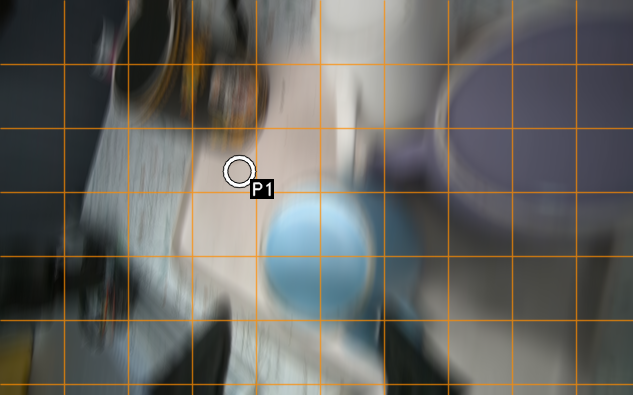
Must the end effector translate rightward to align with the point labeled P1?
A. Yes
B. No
B.
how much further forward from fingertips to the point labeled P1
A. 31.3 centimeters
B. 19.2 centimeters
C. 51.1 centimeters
B.
